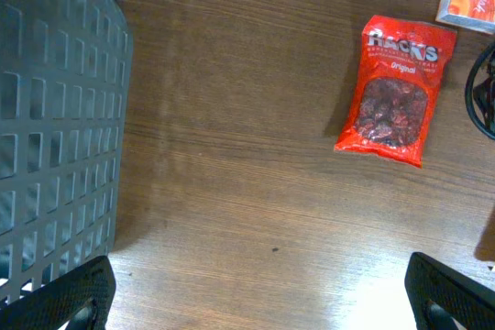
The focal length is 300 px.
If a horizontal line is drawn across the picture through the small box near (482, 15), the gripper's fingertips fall below it.
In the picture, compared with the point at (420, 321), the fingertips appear higher.
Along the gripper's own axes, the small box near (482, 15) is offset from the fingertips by 25.1 centimetres right, 7.9 centimetres up and 30.6 centimetres forward.
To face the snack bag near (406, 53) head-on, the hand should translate 16.8 centimetres right and 3.8 centimetres up.
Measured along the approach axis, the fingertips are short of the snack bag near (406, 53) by 29.7 centimetres.
